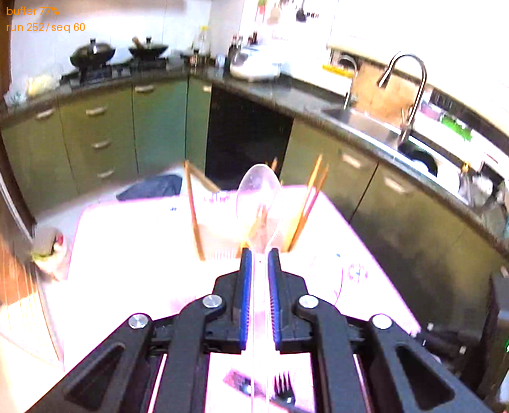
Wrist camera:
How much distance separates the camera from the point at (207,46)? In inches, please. Roughly 69.1 in from the viewpoint.
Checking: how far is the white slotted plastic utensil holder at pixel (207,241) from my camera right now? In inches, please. It's roughly 10.6 in from the lens.
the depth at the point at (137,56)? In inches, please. Its depth is about 47.9 in.
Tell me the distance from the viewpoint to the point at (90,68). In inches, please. Depth: 40.9 in.
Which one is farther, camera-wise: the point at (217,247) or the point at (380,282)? The farther one is the point at (380,282).
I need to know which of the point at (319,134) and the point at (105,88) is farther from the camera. The point at (105,88) is deeper.
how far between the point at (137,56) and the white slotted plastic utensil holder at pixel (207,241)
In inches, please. Best guess: 62.8 in.
